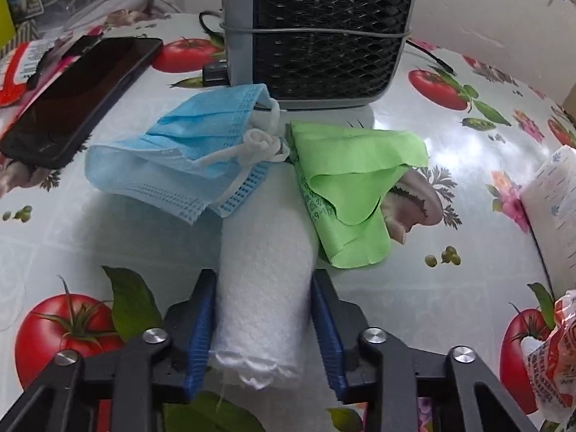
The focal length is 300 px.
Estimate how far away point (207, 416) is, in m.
0.095
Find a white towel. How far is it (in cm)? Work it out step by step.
Position in the image: (269, 239)
Endpoints: (219, 272), (310, 280)
Size in the image = √((310 − 219)² + (280 − 272)²) = 91 px
True size ≈ 3.3 cm
Depth = focal length × true size / size in the image = 300 × 3.3 / 91 = 10.9 cm
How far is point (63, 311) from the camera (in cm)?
11.1
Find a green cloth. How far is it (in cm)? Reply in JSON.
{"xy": [346, 169], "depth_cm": 13.3}
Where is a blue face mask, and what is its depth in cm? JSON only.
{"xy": [201, 170], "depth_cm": 11.3}
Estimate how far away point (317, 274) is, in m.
0.110
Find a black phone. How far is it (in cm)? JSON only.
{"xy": [56, 124], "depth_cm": 17.0}
